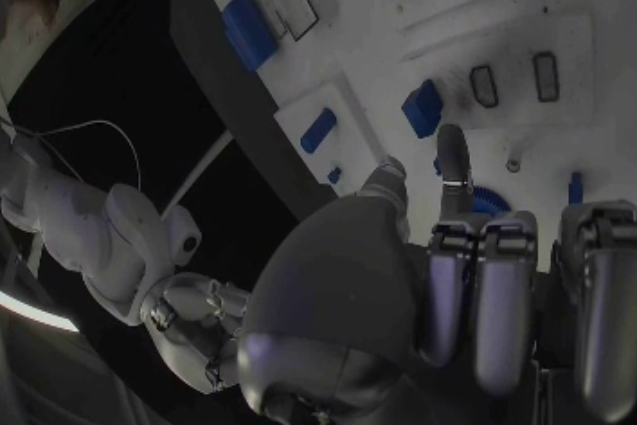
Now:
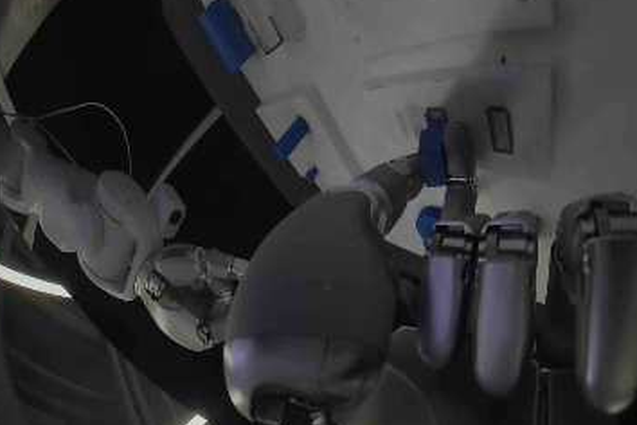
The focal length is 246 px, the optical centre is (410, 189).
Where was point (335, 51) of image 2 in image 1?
[371, 29]
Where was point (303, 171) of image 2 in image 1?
[323, 175]
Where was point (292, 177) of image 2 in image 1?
[309, 187]
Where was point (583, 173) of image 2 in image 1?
[622, 114]
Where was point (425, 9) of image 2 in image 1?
out of view
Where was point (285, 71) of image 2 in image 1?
[310, 64]
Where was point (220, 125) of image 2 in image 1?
[231, 149]
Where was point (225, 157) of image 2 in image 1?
[234, 186]
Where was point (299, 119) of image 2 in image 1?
[326, 112]
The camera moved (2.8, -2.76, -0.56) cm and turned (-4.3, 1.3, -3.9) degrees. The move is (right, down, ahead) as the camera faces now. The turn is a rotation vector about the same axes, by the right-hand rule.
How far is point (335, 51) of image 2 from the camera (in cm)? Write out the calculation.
Match in image 1: (371, 29)
Lens distortion: too large to triangulate
Depth ≈ 15.8 cm
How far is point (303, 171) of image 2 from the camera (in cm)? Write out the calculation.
Match in image 1: (323, 175)
Lens distortion: small
Without the rotation = (323, 175) rotated by (4.3, -1.3, 3.9) degrees = (318, 150)
Shift in y = 150 - 171 = -21 px
Pixels from centre = 150 - 189 = -39 px
Depth = (focal length × move down - pixels from centre × move ahead) / shift = (246 × (-2.76) - (-39) × (-0.56)) / (-21) = (-678.96 - 21.84) / (-21) = -700.8 / (-21) = 33.4 cm
